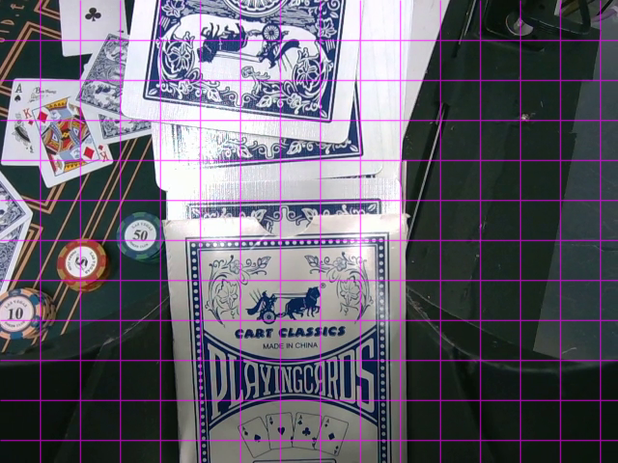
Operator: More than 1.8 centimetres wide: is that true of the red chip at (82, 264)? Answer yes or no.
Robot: Yes.
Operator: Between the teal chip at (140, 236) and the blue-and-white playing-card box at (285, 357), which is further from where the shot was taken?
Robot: The teal chip.
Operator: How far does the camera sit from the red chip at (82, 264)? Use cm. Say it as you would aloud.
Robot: Thirty-one centimetres.
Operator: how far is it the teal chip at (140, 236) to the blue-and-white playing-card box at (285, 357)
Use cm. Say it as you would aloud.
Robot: Twenty-five centimetres.
